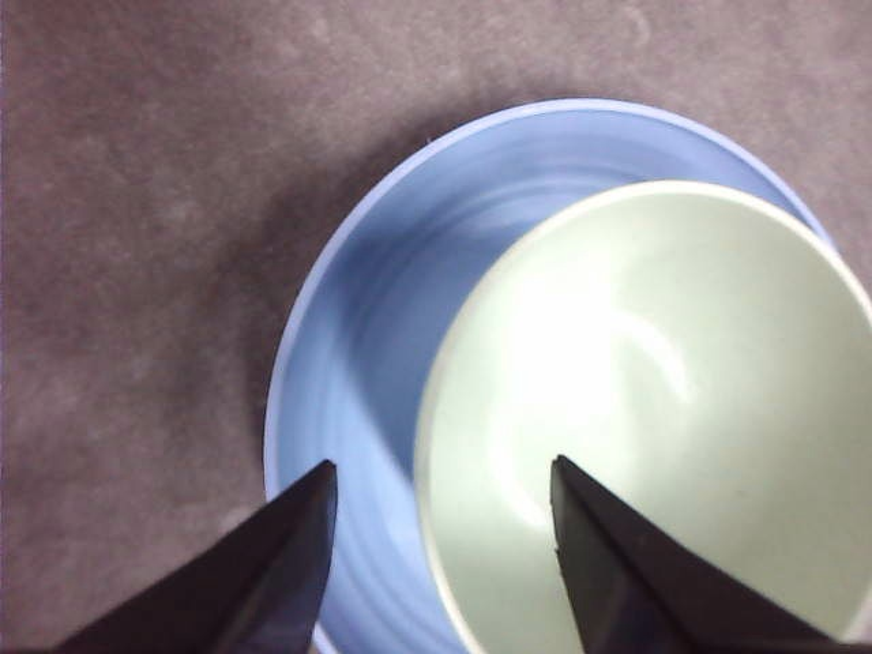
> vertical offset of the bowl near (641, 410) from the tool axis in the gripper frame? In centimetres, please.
down 2.9
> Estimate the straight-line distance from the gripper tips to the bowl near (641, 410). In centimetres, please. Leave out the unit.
10.8
